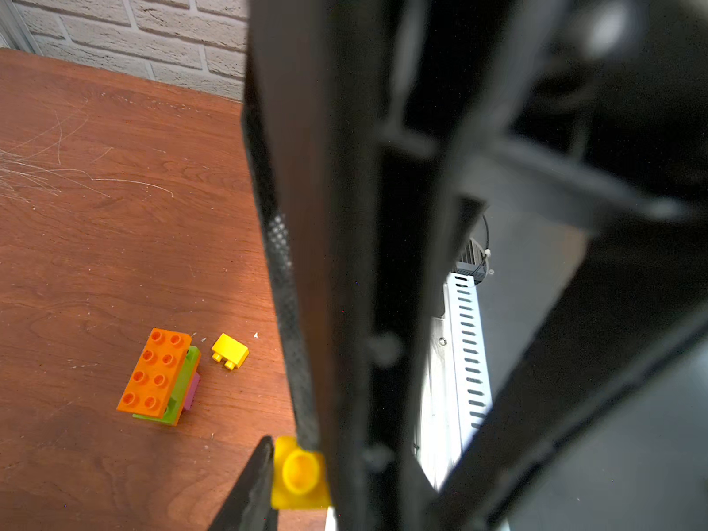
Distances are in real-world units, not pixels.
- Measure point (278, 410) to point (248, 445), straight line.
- 38 millimeters
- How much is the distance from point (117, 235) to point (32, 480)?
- 245 millimeters
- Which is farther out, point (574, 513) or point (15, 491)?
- point (574, 513)
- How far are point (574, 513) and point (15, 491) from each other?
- 498 millimeters
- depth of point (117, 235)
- 356 millimeters
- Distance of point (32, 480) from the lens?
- 225 millimeters
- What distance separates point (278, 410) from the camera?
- 290 millimeters
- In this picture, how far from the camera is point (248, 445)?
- 269 millimeters
